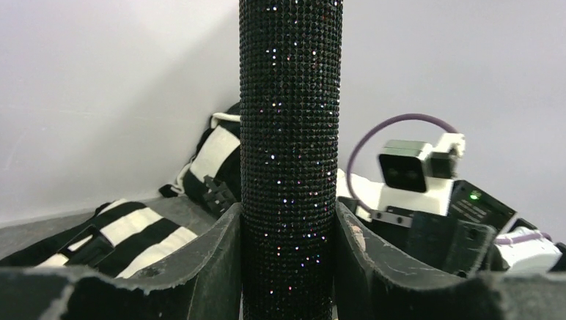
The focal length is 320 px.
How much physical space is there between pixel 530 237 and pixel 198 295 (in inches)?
21.14

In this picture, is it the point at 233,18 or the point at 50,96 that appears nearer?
the point at 50,96

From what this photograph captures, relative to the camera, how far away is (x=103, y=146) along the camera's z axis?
2.407 ft

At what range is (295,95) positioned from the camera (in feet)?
0.350

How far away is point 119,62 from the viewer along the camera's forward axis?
2.189ft

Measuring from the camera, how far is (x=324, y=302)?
11.9 centimetres

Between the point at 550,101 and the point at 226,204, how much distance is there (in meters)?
0.714

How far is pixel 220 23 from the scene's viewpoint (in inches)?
32.12

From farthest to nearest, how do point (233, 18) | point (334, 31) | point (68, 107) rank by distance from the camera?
point (233, 18) → point (68, 107) → point (334, 31)

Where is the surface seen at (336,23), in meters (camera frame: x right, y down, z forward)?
(0.019, -0.047, 0.110)

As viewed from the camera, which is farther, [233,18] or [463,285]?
[233,18]

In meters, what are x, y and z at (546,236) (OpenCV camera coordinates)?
(0.401, 0.116, 0.462)

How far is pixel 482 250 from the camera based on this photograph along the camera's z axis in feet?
0.692

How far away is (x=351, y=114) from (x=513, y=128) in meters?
0.391

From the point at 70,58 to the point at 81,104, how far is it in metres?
0.094

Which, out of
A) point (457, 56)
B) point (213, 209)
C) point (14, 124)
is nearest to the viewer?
point (213, 209)

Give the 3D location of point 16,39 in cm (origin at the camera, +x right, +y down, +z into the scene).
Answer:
(-42.7, -19.2, 52.1)

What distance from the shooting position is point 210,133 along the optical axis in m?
0.961

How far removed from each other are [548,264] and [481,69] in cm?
47.4

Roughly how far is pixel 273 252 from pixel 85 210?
79.6 cm

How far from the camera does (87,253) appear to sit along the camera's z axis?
0.362 metres

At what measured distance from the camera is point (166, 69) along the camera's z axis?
2.499ft

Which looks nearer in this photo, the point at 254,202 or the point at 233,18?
the point at 254,202
